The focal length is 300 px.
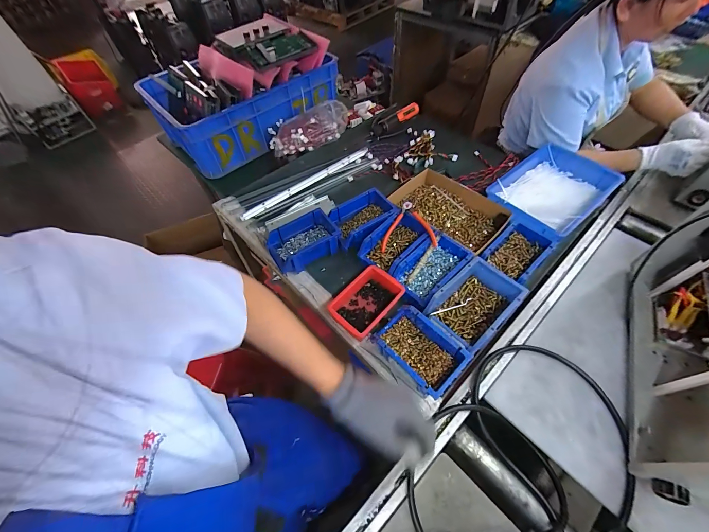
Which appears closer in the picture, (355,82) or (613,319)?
(613,319)

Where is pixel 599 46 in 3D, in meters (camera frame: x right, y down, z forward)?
(0.638, -0.574, 0.779)

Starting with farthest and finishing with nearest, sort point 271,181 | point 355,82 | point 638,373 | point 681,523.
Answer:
point 355,82 > point 271,181 > point 638,373 > point 681,523

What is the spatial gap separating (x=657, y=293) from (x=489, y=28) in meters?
1.417

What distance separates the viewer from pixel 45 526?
0.140 meters

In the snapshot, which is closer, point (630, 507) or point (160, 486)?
point (160, 486)

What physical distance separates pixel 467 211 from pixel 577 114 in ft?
1.359

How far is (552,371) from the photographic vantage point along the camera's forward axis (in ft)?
1.924

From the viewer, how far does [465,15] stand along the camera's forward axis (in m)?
1.424

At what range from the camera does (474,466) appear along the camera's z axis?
1.723ft

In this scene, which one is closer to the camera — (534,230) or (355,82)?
(534,230)

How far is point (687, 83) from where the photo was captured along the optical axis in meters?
1.083

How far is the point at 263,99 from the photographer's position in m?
0.954

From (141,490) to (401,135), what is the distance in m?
1.043

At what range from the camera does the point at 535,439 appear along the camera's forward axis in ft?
1.754

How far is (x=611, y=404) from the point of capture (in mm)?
547

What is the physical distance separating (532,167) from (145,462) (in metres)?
0.973

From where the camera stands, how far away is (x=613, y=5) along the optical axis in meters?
0.696

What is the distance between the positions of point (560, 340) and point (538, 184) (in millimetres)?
413

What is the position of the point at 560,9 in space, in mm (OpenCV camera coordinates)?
(999, -1249, 1452)

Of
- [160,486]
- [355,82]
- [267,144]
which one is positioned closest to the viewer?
[160,486]

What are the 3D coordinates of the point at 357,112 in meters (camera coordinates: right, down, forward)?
(0.013, -0.582, 1.131)

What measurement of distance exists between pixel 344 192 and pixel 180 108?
65.5 cm
